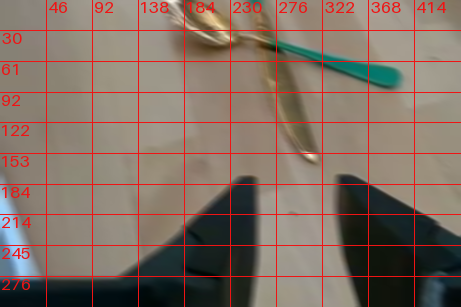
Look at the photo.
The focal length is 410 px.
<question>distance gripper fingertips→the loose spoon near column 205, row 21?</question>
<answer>0.211 m.</answer>
